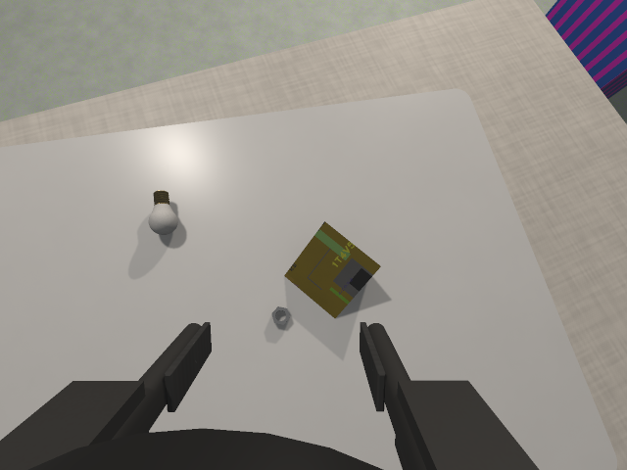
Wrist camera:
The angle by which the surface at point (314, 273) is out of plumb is 56°.
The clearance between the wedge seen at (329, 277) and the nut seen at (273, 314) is 0.7 inches.
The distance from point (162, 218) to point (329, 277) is 5.5 inches.
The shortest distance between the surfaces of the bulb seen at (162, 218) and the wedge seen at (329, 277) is 3.8 inches.
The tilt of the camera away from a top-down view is 17°.
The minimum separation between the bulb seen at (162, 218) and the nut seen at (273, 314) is 4.1 inches.
